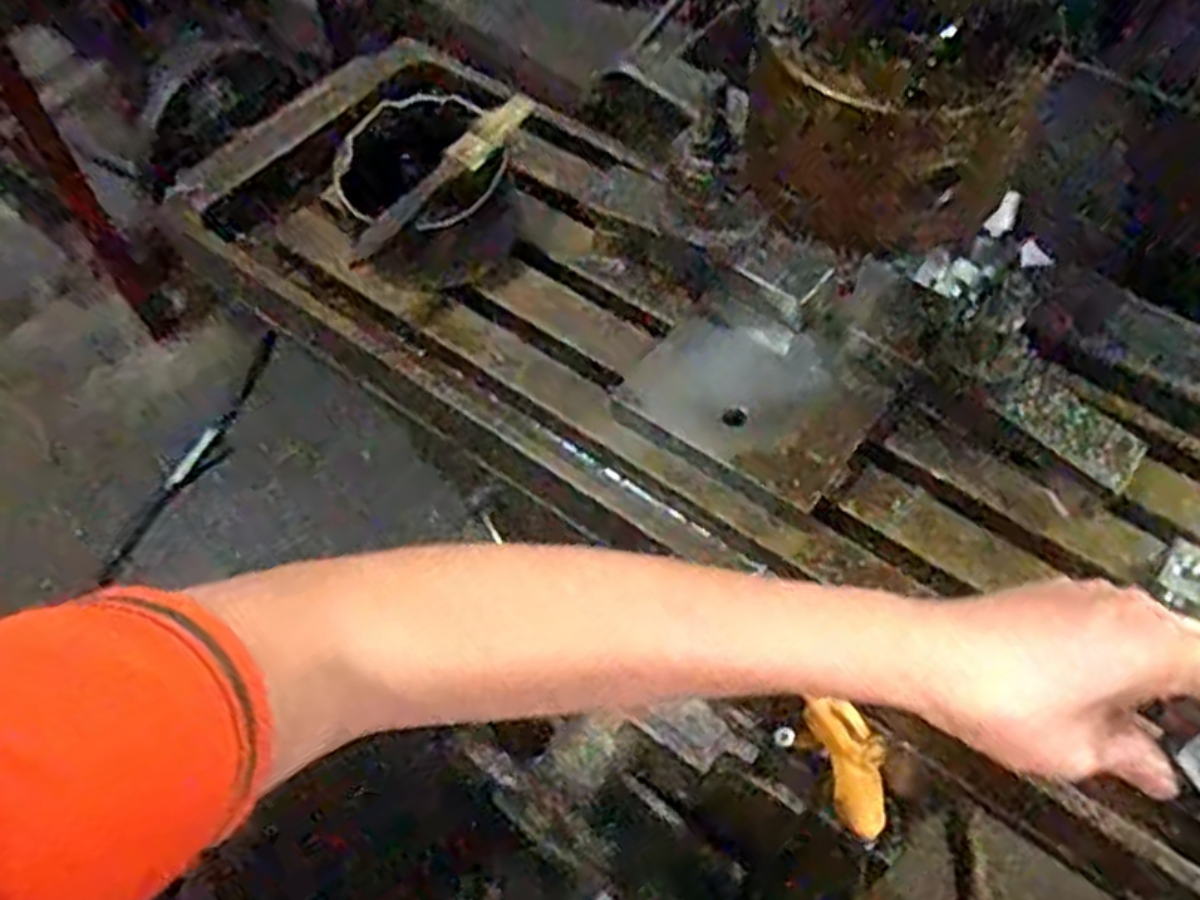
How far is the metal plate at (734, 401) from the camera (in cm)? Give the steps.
Edges: (651, 349), (856, 451)
Real size parallel to the image plane ≈ 12.7 cm
Size in pixels = √((856 - 651)² + (451 - 349)²) = 229 px
Focal length ≈ 960 px
Distance = focal length × real size / size in pixels = 960 × 12.7 / 229 = 53.2 cm
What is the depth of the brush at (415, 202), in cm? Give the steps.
Edges: (353, 266), (528, 96)
Real size parallel to the image plane ≈ 14.3 cm
Size in pixels = √((528 - 353)² + (266 - 96)²) = 244 px
Distance = focal length × real size / size in pixels = 960 × 14.3 / 244 = 56.3 cm
